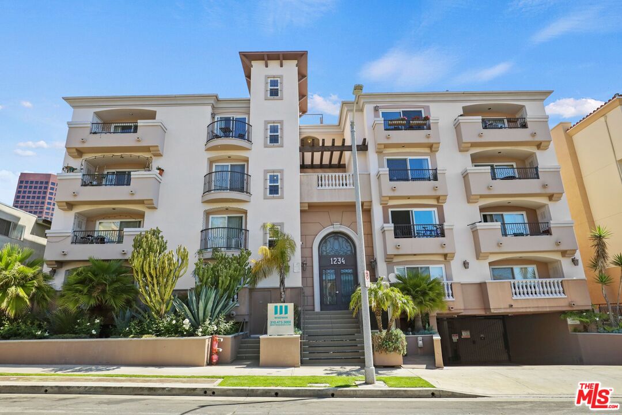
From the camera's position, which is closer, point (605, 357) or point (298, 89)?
point (605, 357)

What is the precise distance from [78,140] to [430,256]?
20.6 metres

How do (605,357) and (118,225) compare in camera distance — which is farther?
(118,225)

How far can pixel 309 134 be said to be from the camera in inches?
957

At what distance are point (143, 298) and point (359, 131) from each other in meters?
14.6

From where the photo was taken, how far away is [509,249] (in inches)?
746

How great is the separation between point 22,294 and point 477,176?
72.8ft

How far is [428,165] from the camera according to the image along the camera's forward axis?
21234mm

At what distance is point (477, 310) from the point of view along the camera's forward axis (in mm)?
18188

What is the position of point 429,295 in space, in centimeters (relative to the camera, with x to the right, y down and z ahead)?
(528, 391, 1639)

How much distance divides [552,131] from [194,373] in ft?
90.6

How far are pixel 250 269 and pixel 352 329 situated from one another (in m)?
5.61

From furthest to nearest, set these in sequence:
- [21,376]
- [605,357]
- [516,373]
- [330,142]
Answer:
[330,142] > [605,357] > [516,373] > [21,376]

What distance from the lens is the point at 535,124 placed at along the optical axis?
21.2 metres

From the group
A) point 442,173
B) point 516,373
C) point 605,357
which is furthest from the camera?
point 442,173

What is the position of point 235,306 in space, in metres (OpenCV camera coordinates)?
(-3.59, 4.74, 17.56)

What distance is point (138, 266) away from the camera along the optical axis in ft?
47.8

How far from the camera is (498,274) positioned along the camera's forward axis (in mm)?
19891

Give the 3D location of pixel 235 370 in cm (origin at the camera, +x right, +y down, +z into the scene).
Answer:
(-261, 566, 1279)

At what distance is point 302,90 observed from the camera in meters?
25.6

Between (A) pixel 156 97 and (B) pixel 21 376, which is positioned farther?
(A) pixel 156 97

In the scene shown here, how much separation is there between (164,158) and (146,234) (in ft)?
23.7

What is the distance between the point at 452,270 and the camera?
19062 millimetres
